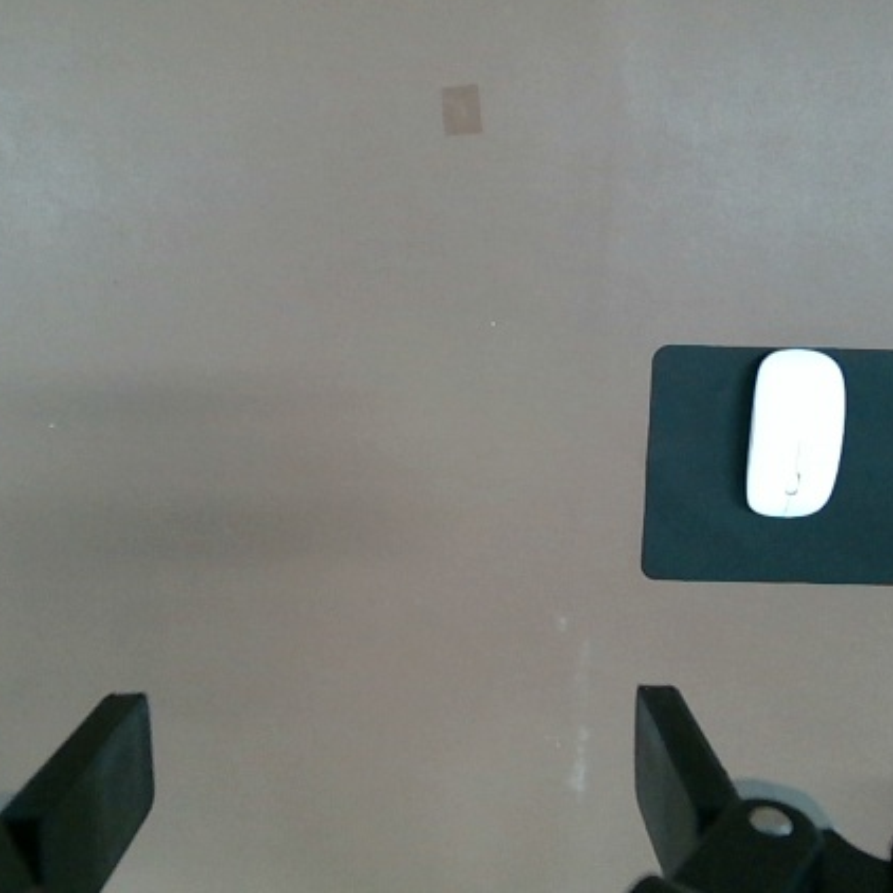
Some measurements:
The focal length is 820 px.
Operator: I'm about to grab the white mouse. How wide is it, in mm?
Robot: 59 mm
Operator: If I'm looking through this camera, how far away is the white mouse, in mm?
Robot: 530 mm
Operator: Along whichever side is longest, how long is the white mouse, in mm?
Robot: 112 mm
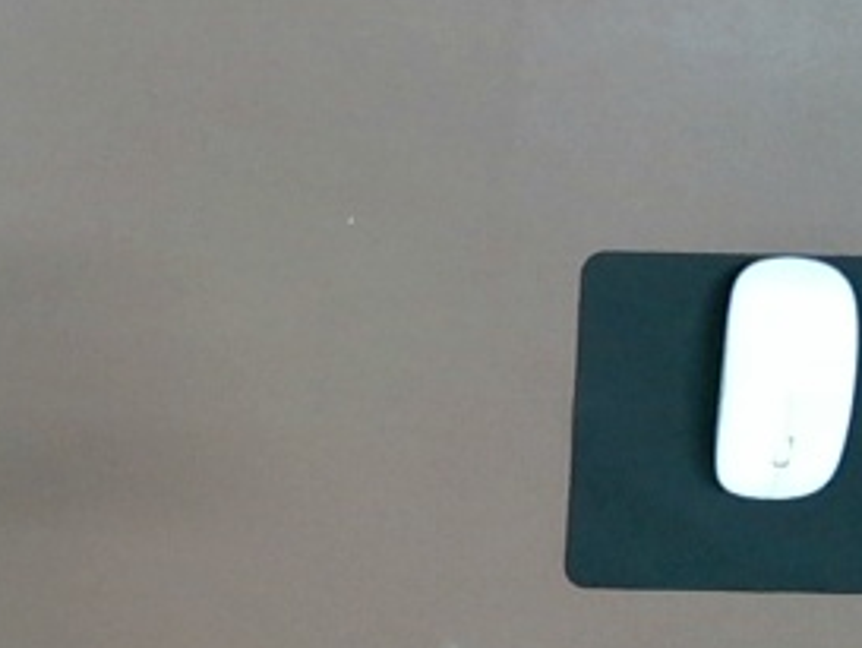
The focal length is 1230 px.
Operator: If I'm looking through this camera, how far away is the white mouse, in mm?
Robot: 549 mm
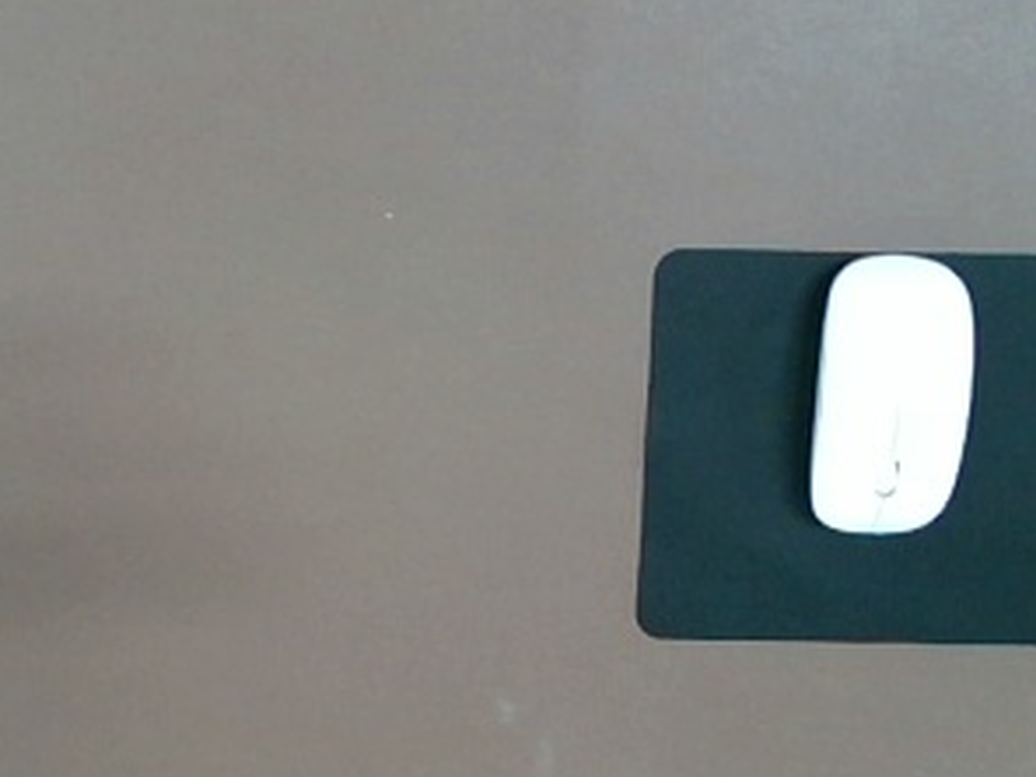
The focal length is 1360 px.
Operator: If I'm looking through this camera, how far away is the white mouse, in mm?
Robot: 528 mm
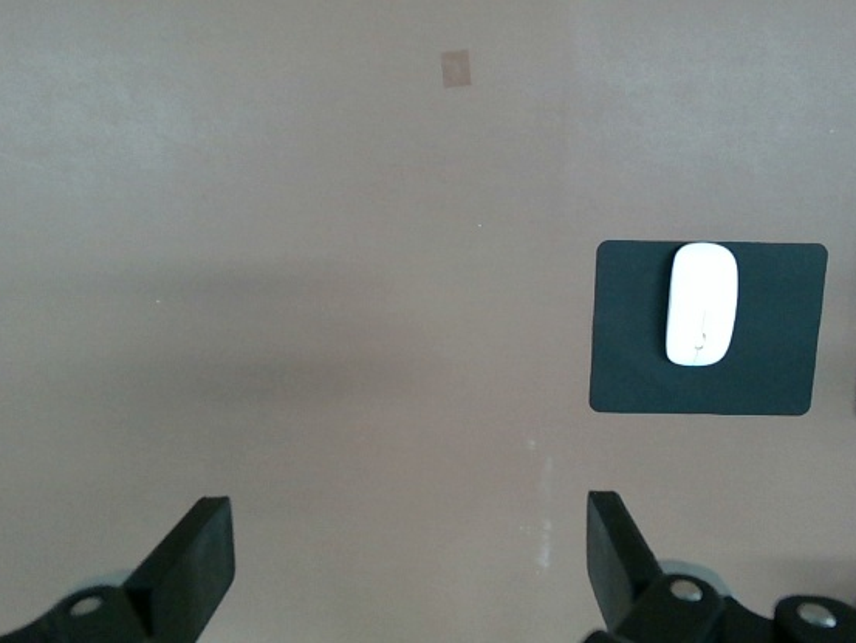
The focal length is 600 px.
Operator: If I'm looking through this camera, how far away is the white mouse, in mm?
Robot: 530 mm
